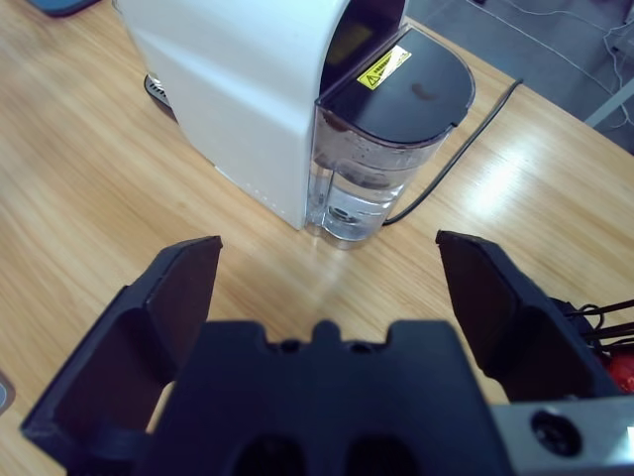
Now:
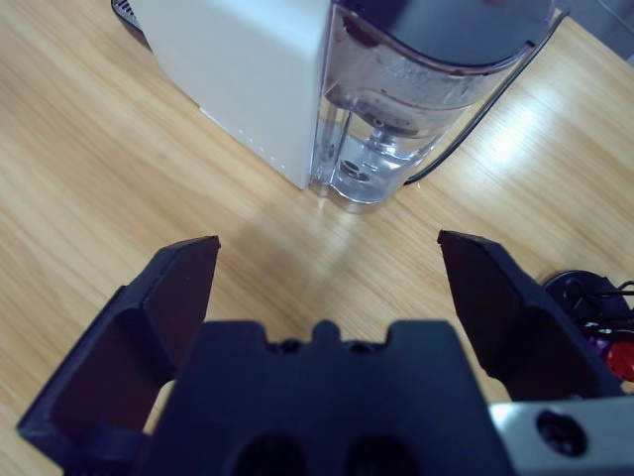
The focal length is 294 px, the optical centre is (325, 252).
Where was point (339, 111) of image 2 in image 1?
[325, 171]
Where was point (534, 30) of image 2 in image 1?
[456, 114]
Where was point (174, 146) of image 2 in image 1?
[193, 196]
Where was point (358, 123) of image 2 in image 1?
[339, 179]
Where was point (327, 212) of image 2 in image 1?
[320, 249]
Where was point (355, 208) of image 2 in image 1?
[344, 245]
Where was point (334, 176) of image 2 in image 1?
[324, 218]
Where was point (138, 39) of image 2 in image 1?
[165, 112]
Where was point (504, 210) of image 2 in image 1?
hidden
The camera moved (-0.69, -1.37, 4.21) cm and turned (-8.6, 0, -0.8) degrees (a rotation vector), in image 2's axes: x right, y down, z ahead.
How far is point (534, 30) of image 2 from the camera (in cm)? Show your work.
Match in image 1: (456, 114)
Lens distortion: too large to triangulate
Depth ≈ 11.6 cm
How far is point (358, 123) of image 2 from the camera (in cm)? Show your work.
Match in image 1: (339, 179)
Lens distortion: small
Corrected for the turn = (339, 179) rotated by (8.6, 0, 0.8) degrees = (341, 130)
Disparity in x = 341 − 358 = -17 px
Pixels from centre = 341 − 325 = 16 px
Depth = (focal length × move right − pixels from centre × move ahead) / disparity = (294 × (-0.69) − 16 × 4.21) / (-17) = (-202.86 − 67.36) / (-17) = -270.22 / (-17) = 15.9 cm
